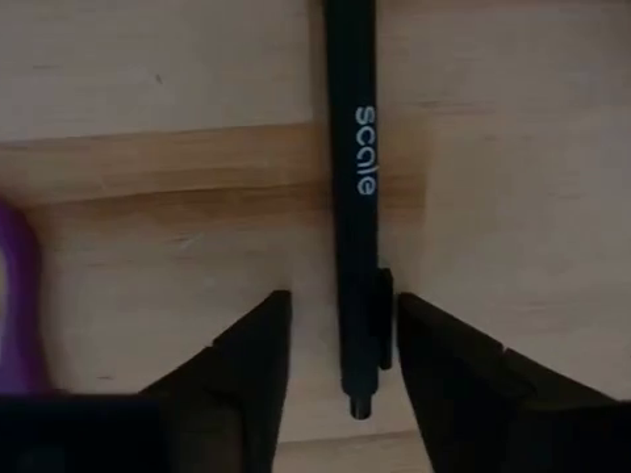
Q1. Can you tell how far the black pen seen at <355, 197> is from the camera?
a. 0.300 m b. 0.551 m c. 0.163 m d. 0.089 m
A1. d.

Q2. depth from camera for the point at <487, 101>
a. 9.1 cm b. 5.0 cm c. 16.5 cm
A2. a.

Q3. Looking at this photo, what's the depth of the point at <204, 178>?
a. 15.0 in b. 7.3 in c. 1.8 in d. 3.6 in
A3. d.

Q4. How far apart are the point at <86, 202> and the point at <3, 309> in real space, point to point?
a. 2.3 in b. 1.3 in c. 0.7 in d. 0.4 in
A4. b.

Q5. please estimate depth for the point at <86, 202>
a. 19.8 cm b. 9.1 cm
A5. b.

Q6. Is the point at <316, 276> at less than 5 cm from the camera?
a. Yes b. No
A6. b.

